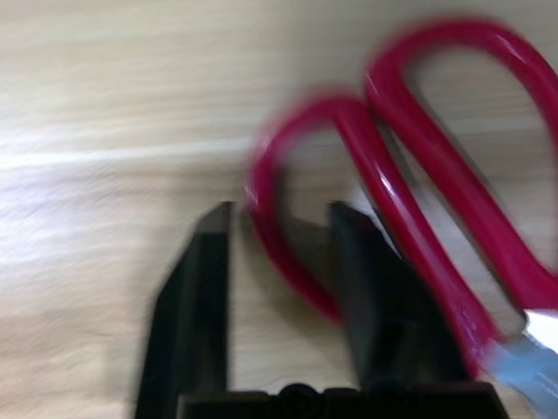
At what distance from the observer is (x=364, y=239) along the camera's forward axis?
0.11m

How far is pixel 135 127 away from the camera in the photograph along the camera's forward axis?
139mm

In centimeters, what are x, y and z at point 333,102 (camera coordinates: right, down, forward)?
(1.6, -3.1, 13.2)

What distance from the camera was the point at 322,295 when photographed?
135 mm

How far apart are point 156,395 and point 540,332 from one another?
0.367 feet

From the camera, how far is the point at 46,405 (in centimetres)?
14.1

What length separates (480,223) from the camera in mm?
128

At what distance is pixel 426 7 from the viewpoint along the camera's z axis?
0.14 meters

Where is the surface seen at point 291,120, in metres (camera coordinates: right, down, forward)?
(0.004, -0.026, 0.134)

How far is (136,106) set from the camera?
0.454 ft

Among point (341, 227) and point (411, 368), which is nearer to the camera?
point (411, 368)

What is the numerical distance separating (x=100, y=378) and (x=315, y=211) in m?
0.09

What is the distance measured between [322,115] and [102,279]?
85 mm

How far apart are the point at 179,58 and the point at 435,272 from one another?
0.320 ft

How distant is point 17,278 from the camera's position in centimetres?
14.2

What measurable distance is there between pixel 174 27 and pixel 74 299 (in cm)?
9.1

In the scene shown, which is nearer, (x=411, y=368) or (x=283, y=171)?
(x=411, y=368)

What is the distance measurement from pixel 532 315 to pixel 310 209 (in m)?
0.07

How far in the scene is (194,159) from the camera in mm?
138

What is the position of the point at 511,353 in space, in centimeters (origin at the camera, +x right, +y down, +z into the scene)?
(6.4, 3.9, 12.5)

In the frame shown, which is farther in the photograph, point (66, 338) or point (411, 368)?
point (66, 338)
